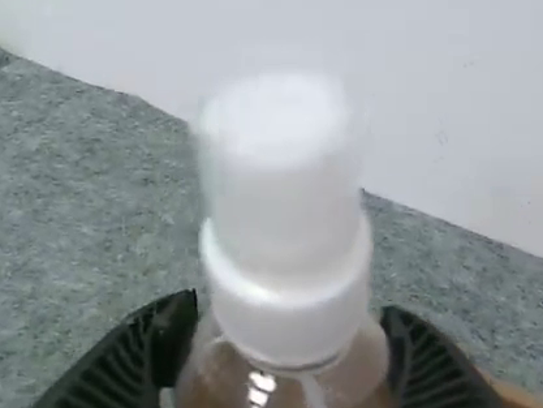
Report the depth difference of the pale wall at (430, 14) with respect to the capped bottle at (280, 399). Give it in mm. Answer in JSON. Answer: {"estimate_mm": 128}
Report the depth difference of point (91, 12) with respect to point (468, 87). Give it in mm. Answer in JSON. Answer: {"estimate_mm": 72}
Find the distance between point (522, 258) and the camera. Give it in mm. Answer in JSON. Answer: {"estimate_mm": 240}
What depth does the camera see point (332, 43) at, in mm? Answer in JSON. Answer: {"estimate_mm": 253}
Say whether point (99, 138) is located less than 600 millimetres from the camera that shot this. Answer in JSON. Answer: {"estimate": true}
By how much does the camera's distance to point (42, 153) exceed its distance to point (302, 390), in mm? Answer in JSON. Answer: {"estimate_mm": 156}
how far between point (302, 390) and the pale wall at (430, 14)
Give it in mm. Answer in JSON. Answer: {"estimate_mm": 175}
